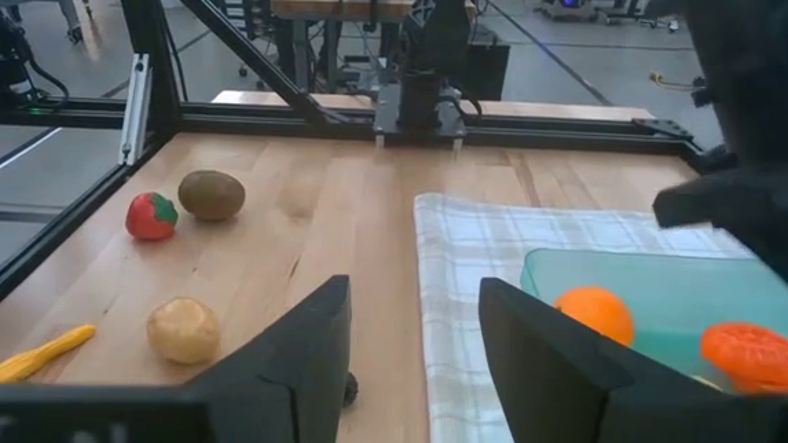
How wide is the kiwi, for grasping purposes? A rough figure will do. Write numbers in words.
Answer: six centimetres
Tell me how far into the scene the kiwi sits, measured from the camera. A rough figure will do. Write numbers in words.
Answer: forty-three centimetres
